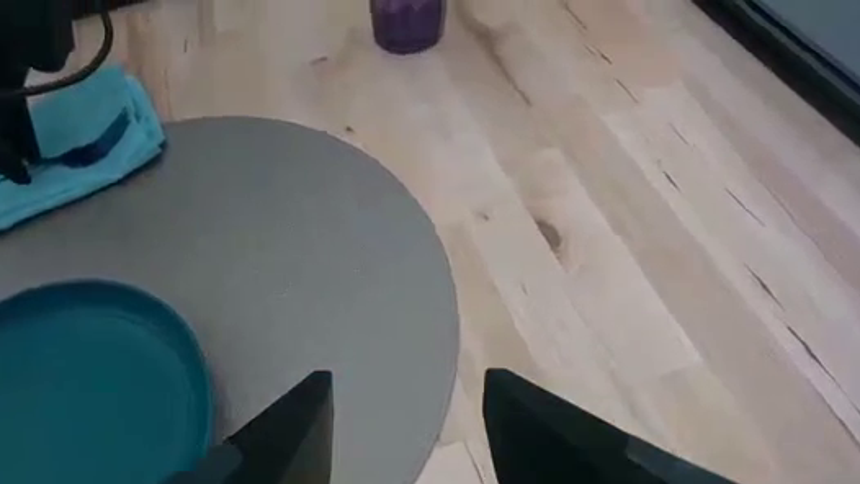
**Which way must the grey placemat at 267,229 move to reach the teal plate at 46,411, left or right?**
Left.

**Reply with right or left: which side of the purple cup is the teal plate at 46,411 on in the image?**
Left.

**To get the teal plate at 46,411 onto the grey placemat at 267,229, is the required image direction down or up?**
Up.

